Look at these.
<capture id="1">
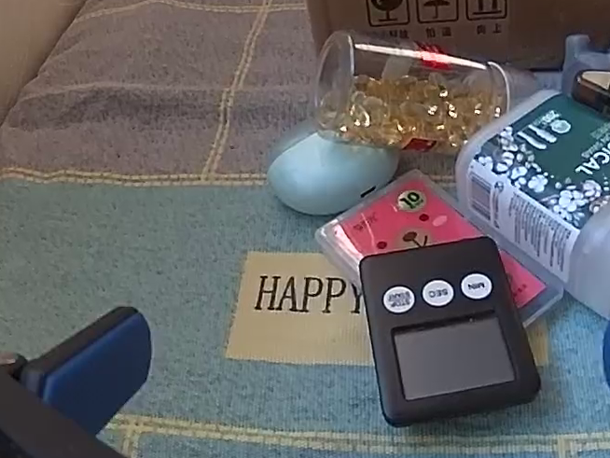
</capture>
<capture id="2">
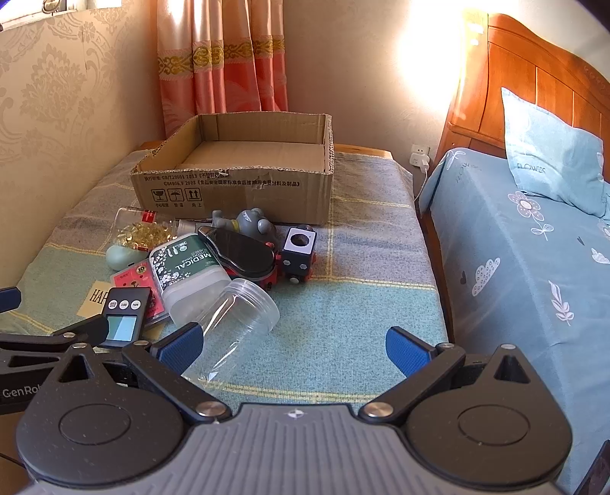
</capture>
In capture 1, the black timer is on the right.
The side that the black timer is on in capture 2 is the left.
